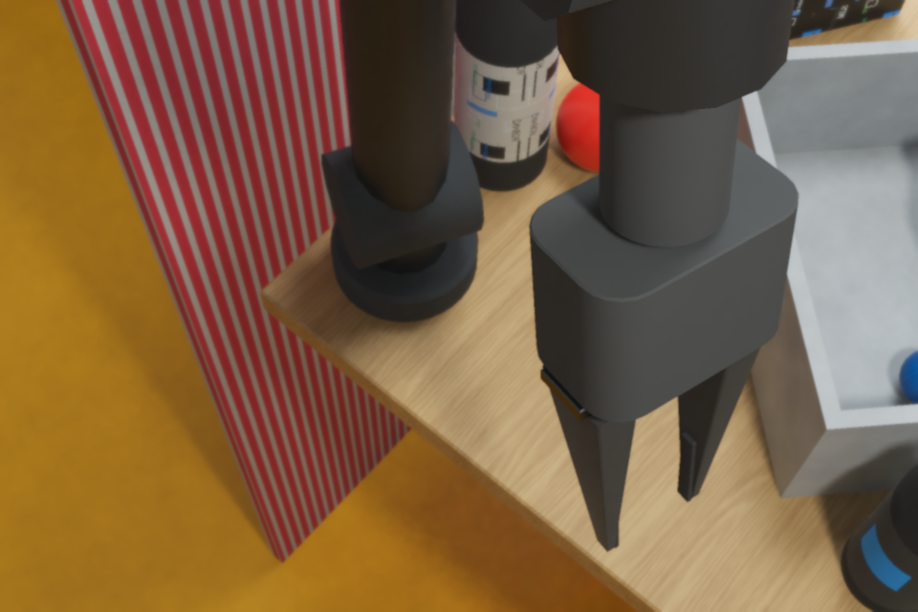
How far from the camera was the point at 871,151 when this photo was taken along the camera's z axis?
998 mm

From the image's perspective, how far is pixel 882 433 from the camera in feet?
2.510

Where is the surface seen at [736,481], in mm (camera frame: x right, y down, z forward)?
(194, 123, 861)

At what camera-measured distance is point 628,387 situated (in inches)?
15.86

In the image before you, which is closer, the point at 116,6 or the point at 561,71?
the point at 116,6

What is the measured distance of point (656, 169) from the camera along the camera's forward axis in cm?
35.9

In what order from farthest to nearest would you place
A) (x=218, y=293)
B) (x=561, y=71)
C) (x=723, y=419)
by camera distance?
1. (x=218, y=293)
2. (x=561, y=71)
3. (x=723, y=419)

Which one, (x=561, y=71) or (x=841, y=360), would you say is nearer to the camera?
(x=841, y=360)

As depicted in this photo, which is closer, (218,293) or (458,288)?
(458,288)

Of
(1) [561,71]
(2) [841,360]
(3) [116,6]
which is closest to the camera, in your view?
(3) [116,6]

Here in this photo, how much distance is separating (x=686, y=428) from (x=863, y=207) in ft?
1.742

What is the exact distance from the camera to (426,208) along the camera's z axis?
0.829 meters

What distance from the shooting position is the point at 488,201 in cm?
97.4

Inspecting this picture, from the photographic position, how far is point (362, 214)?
2.683 feet

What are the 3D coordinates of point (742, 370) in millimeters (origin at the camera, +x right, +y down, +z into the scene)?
(107, 24, 464)

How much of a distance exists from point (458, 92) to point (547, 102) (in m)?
0.066

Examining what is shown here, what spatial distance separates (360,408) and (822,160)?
77.7 cm

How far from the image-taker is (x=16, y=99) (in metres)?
2.117

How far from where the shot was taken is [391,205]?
0.818m

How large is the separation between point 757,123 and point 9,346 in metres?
1.373

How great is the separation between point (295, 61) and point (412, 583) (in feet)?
3.064

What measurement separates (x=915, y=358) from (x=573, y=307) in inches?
21.95

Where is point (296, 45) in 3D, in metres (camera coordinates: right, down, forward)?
(-0.128, -0.206, 0.970)
